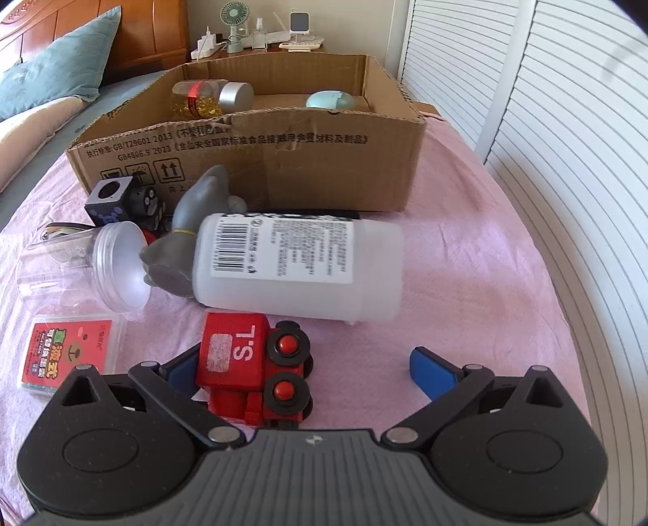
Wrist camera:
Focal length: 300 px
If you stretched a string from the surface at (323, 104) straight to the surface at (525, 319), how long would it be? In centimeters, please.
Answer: 26.0 cm
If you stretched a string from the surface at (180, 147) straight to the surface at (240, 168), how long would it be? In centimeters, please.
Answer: 4.1 cm
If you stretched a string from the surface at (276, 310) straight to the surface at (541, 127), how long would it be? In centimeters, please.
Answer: 51.0 cm
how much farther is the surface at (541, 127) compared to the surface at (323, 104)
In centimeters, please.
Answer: 7.2 cm
